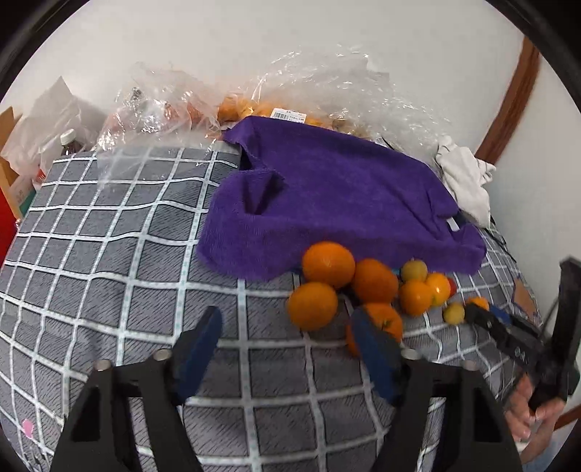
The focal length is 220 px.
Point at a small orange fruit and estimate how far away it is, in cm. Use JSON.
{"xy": [311, 307], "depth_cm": 13.5}
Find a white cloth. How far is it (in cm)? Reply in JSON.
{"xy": [464, 174], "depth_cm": 32.6}
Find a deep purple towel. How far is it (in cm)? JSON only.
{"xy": [311, 186], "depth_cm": 24.7}
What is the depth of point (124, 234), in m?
0.153
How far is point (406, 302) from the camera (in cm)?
17.0
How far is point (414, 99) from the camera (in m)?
0.378
